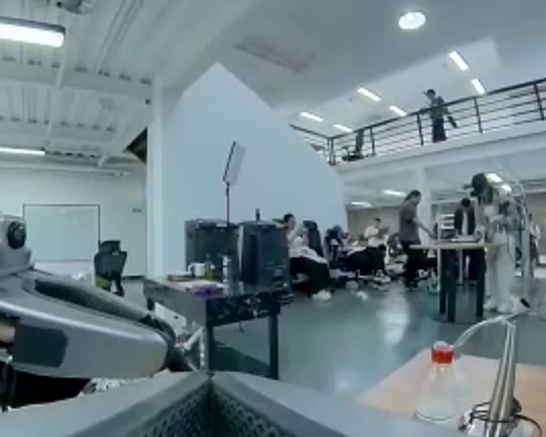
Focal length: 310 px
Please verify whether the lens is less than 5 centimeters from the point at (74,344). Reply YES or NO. NO
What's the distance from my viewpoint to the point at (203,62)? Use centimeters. roughly 243.4 centimeters
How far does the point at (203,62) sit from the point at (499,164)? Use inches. roughly 203.7 inches
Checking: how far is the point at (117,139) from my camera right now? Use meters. roughly 3.964 meters
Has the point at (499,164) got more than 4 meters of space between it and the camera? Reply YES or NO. YES
